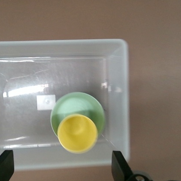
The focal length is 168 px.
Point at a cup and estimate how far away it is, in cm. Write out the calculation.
Location: (77, 133)
Opposite edges: (63, 119), (91, 148)
Apparent size = √((91 - 63)² + (148 - 119)²) = 40 px
Actual size ≈ 8.1 cm
Distance = focal length × actual size / apparent size = 168 × 8.1 / 40 = 34.0 cm
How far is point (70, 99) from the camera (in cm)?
40.5
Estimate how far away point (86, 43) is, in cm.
31.7
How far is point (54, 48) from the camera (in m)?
0.346
